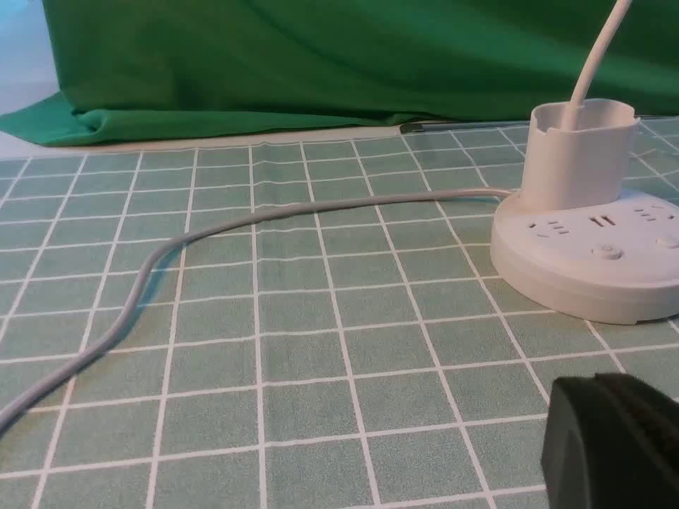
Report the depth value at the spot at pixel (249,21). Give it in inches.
24.1 in

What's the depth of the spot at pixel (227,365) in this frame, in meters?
0.364 m

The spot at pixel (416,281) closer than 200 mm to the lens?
No

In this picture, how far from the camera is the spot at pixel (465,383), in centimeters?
34.5 cm

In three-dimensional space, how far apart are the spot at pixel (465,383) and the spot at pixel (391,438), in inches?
2.2 in

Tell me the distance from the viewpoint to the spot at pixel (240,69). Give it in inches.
24.9 in

